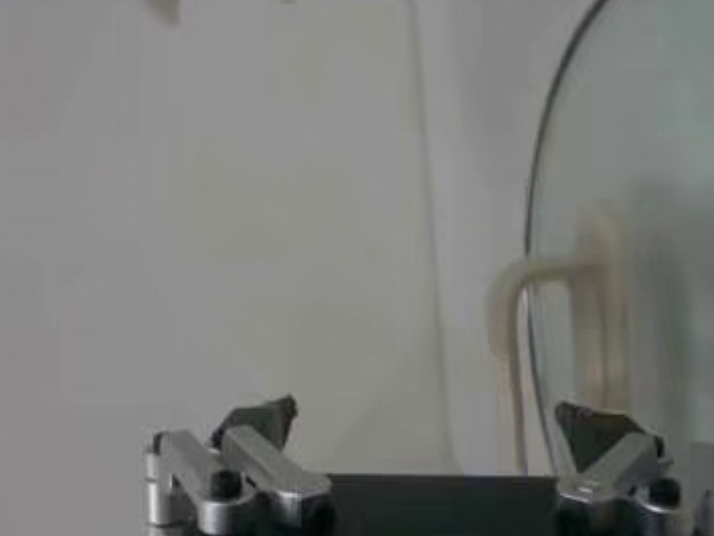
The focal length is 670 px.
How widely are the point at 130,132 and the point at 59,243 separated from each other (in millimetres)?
119

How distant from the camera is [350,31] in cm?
60.1

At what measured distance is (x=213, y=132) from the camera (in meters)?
0.609

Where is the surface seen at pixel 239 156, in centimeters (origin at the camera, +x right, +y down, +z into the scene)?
(-10.5, -10.1, 61.2)

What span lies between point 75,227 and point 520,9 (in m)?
0.443

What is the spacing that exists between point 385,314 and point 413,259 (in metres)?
0.058

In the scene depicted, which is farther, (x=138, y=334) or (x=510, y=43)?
(x=138, y=334)

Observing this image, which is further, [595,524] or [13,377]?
[13,377]

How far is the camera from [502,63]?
0.389m

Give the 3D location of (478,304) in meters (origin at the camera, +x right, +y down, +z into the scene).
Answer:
(0.092, 0.027, 0.500)

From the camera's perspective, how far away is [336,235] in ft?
2.045

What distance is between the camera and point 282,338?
0.634m

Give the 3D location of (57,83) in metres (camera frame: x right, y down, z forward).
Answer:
(-0.263, -0.162, 0.600)

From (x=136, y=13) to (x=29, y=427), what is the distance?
0.389m

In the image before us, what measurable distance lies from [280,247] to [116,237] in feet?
0.483

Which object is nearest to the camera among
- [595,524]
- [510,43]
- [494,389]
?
[595,524]

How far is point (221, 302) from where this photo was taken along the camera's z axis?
2.059 feet

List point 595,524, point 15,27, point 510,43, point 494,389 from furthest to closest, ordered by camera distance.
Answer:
point 15,27 > point 494,389 > point 510,43 > point 595,524

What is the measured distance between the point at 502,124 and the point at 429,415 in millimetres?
336

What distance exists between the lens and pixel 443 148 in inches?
21.53

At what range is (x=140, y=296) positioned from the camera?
2.047ft

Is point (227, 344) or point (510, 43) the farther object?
point (227, 344)

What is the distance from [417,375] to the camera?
2.108 feet
